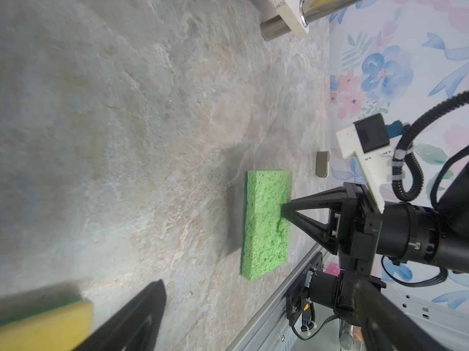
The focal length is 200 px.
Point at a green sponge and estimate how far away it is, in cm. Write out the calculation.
Pixel: (265, 222)
Endpoints: (263, 275), (269, 170)
Size in the image = √((269 − 263)² + (275 − 170)²) = 105 px
True size ≈ 11.6 cm
Distance = focal length × true size / size in the image = 200 × 11.6 / 105 = 22.1 cm
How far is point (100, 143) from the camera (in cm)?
14.4
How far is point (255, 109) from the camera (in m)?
0.300
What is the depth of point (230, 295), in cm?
25.9
